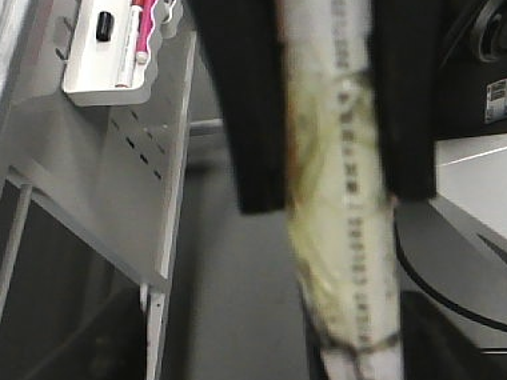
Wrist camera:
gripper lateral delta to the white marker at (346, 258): 0.011 metres right
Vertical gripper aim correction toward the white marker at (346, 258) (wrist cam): Up
